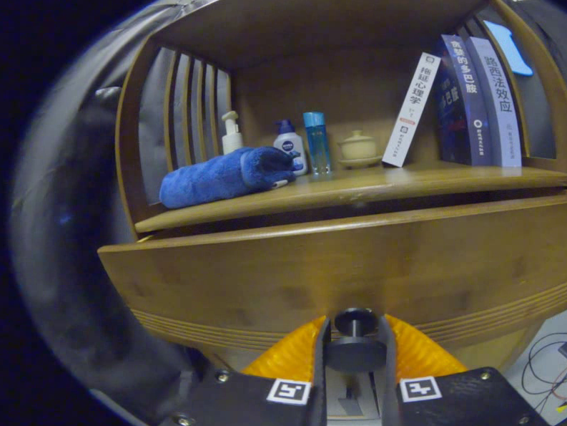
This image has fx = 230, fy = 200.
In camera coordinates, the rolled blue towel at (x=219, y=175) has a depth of 27 cm.
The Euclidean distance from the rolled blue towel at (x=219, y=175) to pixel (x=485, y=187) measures 27 cm.
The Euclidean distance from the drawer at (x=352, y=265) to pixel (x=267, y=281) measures 6 cm.
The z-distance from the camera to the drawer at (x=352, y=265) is 13 cm.
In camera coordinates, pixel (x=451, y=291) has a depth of 11 cm.
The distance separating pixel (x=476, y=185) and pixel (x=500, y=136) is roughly 15 cm.
